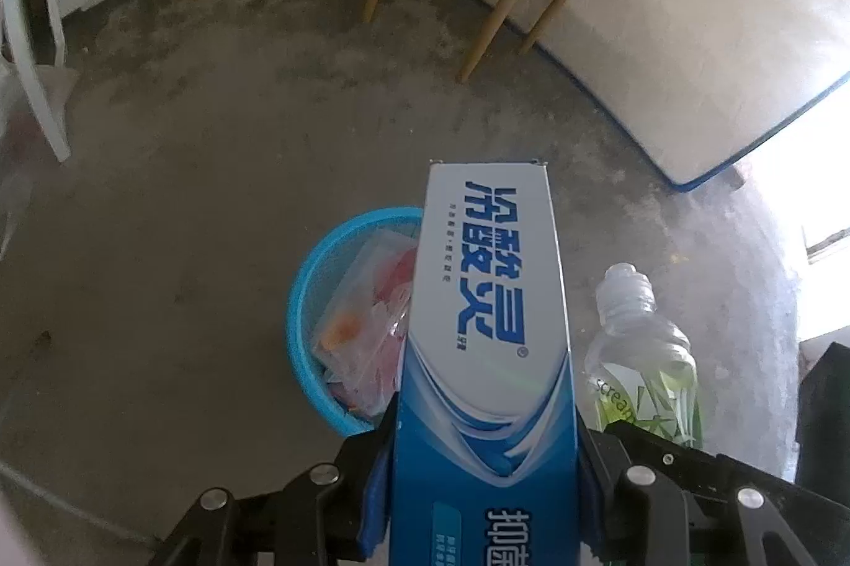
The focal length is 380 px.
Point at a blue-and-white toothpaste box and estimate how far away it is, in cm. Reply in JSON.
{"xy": [484, 527], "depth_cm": 8.2}
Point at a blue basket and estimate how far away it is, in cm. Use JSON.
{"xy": [332, 256], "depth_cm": 37.0}
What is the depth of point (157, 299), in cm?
42.5
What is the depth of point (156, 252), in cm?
43.8
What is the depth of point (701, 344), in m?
0.884
